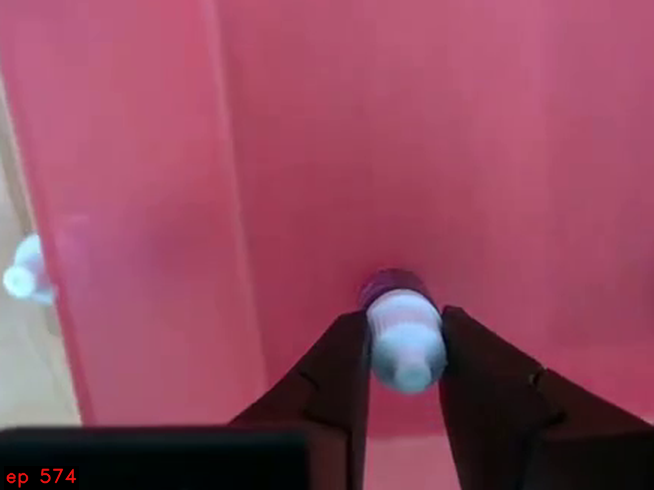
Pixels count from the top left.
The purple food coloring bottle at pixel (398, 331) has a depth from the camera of 0.088 m.
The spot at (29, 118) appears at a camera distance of 0.124 m.
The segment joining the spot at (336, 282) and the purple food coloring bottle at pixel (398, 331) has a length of 0.043 m.
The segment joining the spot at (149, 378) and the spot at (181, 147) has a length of 0.064 m.
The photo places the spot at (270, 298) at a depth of 0.131 m.
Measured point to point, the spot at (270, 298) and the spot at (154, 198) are 0.039 m apart.
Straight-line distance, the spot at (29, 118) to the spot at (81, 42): 0.024 m.
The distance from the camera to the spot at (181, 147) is 0.122 m.
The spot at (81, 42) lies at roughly 0.118 m from the camera.
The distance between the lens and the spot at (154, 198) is 0.125 m.
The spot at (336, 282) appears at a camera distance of 0.129 m.
